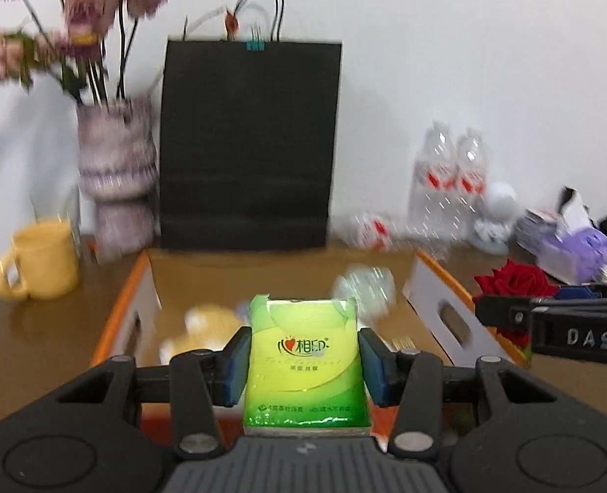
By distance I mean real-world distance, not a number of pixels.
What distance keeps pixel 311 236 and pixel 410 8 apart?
0.445 metres

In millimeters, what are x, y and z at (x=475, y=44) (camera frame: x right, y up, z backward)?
(322, 380, -563)

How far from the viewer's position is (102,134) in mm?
462

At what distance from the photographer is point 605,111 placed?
626 mm

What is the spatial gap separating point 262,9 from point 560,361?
2.226 feet

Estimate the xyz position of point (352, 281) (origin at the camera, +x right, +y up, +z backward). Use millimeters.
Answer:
(54, -39, -401)

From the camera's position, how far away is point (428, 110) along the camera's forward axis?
24.09 inches

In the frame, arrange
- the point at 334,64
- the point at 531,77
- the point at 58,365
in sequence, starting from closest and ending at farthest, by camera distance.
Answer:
1. the point at 58,365
2. the point at 334,64
3. the point at 531,77

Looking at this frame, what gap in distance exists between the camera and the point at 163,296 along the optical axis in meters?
0.413

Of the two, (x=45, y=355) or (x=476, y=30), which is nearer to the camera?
(x=45, y=355)

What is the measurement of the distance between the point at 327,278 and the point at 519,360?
0.799 ft

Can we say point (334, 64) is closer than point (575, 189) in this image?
Yes

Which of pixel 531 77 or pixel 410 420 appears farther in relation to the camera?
pixel 531 77

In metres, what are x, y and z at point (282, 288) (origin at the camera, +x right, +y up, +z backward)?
(-0.025, -0.049, -0.434)

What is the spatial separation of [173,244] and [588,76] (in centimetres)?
94.4

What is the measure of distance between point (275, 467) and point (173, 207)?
1.680 feet

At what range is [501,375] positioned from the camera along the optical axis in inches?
3.30

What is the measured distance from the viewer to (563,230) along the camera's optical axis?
52.1 centimetres

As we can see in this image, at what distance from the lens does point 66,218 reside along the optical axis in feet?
1.605

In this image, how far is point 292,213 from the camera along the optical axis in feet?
1.789

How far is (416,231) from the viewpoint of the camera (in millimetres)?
585

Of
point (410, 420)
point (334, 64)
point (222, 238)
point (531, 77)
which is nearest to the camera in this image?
point (410, 420)

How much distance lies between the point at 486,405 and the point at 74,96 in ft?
1.957
